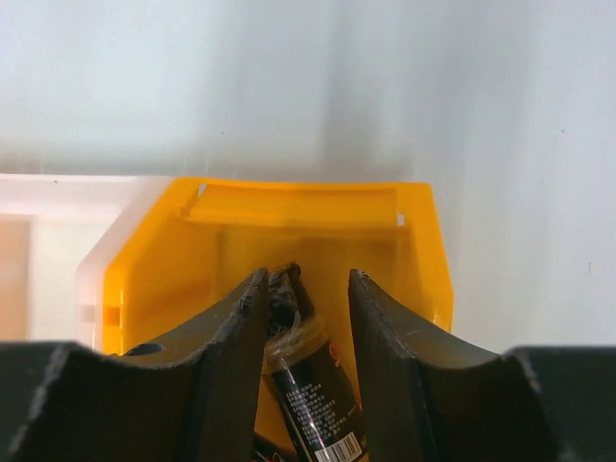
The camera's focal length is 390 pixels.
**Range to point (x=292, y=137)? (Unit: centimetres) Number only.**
20.7

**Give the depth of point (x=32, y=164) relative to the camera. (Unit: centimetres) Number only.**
23.3

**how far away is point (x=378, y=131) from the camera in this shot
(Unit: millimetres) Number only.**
199

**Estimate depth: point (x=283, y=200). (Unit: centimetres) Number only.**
16.5

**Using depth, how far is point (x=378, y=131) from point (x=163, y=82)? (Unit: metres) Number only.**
0.124

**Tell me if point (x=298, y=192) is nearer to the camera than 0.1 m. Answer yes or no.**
No.

